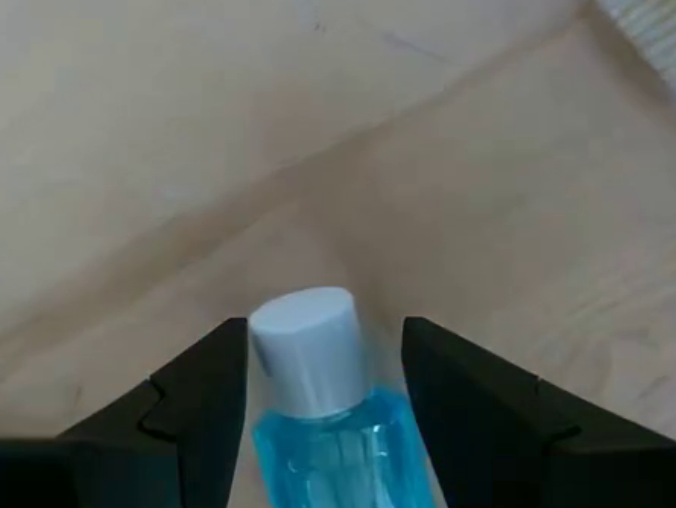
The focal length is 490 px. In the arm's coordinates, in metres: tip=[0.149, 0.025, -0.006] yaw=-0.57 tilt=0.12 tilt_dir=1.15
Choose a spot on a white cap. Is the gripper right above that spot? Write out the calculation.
White cap: pixel (307, 342)
Where the gripper would land: (322, 334)
Offset right in the picture ~ -0.004 m
Offset up in the picture ~ 0.000 m
Picture right, in the arm's axes = (cos(yaw), sin(yaw)) = (cos(-0.57), sin(-0.57)) = (0.842, -0.540)
Picture up, in the arm's axes = (-sin(yaw), cos(yaw)) = (0.540, 0.842)
Move = offset right * picture right + offset up * picture up = -0.004 * (0.842, -0.540) + 0.000 * (0.540, 0.842) = (-0.003, 0.002) m
Goal = tip + move = (0.149, 0.025) + (-0.003, 0.002) = (0.146, 0.027) m
Length of the move = sqrt((-0.003)**2 + 0.002**2) = 0.004 m
Lined up (within 0.02 m)? 0.004 < 0.02, so yes
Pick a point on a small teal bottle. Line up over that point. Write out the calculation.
Small teal bottle: pixel (319, 428)
Where the gripper would land: (322, 334)
Offset right in the picture ~ -0.001 m
Offset up in the picture ~ -0.020 m
Picture right, in the arm's axes = (cos(yaw), sin(yaw)) = (cos(-0.57), sin(-0.57)) = (0.842, -0.540)
Picture up, in the arm's axes = (-sin(yaw), cos(yaw)) = (0.540, 0.842)
Move = offset right * picture right + offset up * picture up = -0.001 * (0.842, -0.540) + (-0.020) * (0.540, 0.842) = (-0.012, -0.016) m
Goal = tip + move = (0.149, 0.025) + (-0.012, -0.016) = (0.137, 0.009) m
Length of the move = sqrt((-0.012)**2 + (-0.016)**2) = 0.02000 m
Lined up to begin with (within 0.02 m)? 0.02000 >= 0.02, so no
